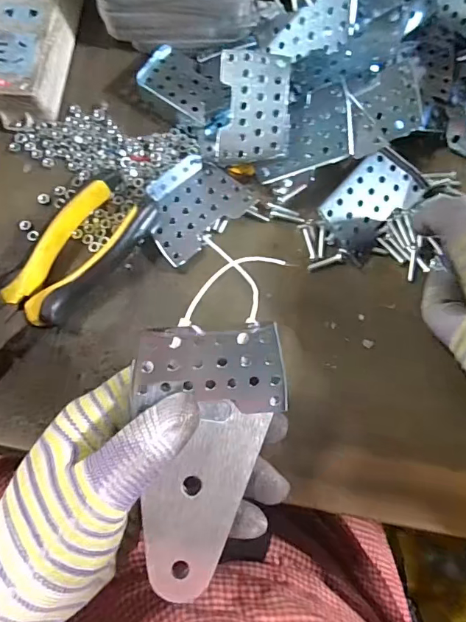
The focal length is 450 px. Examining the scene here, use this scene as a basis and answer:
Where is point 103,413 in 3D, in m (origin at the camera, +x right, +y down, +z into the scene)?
(-0.059, 0.046, 0.203)

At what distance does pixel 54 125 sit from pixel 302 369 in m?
0.240

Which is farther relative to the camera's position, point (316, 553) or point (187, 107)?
point (316, 553)

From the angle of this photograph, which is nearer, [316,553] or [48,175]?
[48,175]

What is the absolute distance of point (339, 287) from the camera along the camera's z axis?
0.293m

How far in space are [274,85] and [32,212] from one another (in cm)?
18.0

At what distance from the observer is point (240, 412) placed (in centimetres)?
21.1

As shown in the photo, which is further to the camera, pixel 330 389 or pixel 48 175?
pixel 48 175

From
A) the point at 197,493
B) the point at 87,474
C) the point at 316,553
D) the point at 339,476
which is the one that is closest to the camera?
the point at 87,474

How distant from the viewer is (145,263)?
11.60 inches

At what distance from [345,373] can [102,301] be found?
159mm

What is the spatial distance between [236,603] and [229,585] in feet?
0.040

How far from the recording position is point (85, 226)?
29.5 centimetres

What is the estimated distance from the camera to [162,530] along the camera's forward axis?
0.205m

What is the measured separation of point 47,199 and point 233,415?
7.82 inches

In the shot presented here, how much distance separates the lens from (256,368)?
0.207 m

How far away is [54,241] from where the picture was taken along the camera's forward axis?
282 mm

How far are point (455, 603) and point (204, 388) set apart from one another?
915mm

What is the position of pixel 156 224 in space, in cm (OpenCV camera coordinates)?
(-5.0, -5.7, 29.1)

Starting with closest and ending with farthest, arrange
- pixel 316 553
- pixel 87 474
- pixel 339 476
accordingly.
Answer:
pixel 87 474
pixel 339 476
pixel 316 553

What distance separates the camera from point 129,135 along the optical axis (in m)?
0.312

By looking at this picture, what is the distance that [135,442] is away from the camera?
182 mm

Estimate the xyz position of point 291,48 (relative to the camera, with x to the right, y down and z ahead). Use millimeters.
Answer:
(40, -181, 306)
